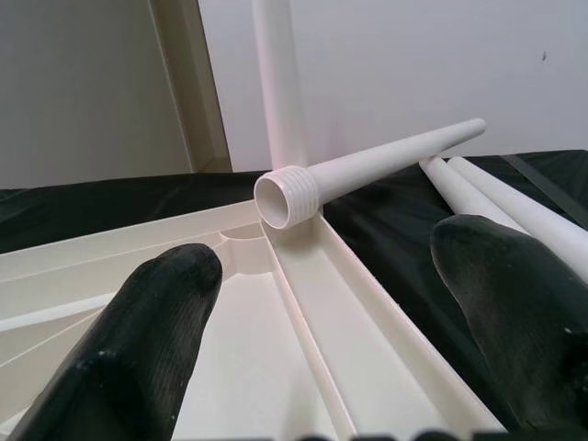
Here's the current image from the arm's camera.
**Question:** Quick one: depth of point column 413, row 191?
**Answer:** 41.9cm

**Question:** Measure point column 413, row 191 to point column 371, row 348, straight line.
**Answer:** 25.1cm

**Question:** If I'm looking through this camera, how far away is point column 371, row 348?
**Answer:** 20.8cm

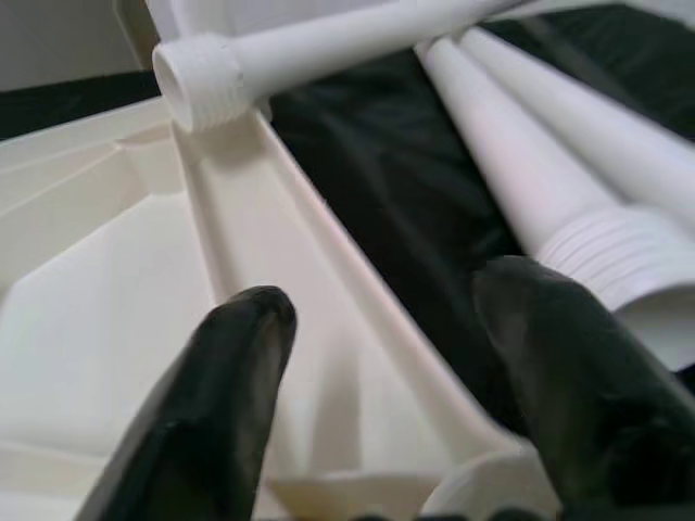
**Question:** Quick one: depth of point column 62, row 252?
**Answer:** 24.3cm

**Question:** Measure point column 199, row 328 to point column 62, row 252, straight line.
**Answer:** 21.4cm

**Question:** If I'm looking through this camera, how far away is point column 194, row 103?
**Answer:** 23.3cm

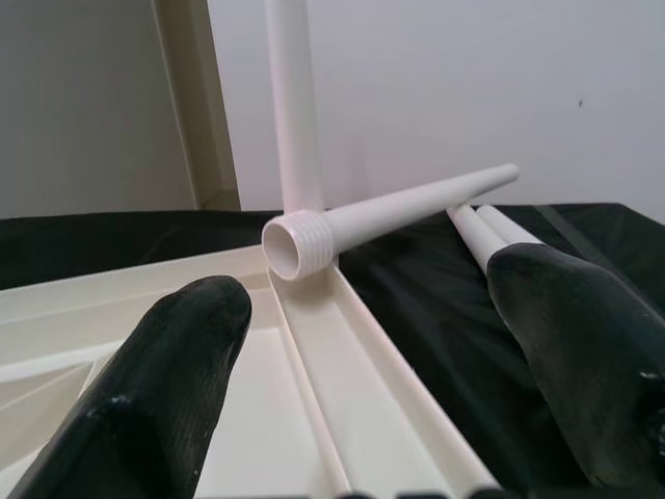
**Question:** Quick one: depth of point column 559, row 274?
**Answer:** 7.7cm

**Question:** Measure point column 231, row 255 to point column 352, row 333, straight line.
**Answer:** 11.4cm

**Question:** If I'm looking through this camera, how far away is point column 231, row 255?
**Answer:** 32.6cm

